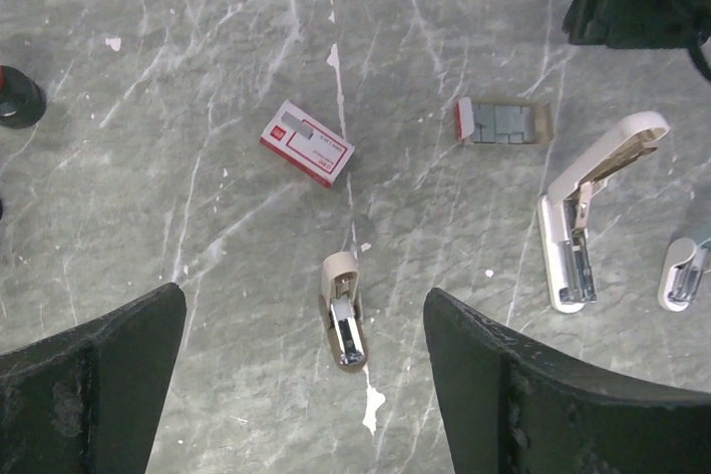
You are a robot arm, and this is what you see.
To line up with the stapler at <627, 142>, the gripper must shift right.
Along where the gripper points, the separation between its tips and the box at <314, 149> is 19.5 centimeters.
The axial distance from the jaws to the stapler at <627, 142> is 15.5 centimeters.
